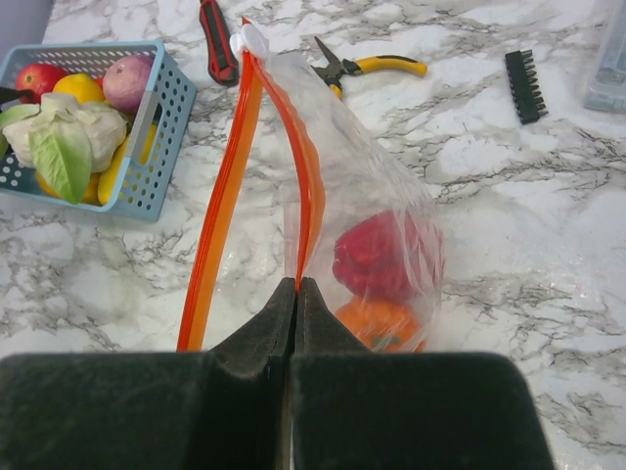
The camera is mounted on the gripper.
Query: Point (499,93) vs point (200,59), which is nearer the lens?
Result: point (499,93)
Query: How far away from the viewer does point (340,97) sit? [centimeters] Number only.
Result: 43.0
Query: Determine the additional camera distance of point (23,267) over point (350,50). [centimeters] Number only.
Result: 10.3
